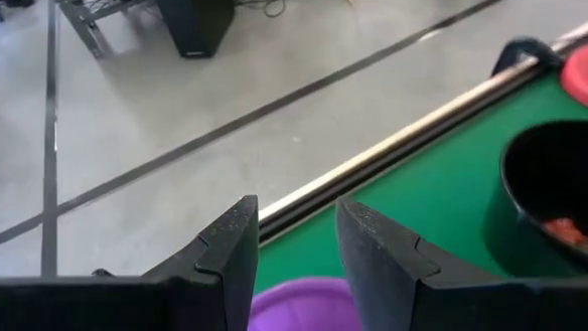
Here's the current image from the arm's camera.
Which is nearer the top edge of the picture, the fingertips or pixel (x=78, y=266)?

The fingertips are closer to the top edge than pixel (x=78, y=266).

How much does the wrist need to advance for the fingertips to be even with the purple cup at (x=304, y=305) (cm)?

9.9 cm ahead.

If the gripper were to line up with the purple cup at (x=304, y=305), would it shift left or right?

Confirmed: right.

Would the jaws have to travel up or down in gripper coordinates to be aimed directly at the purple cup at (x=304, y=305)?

It's down in the gripper's frame.

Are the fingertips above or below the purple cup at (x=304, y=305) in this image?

The fingertips appear above the purple cup at (x=304, y=305) in the image.

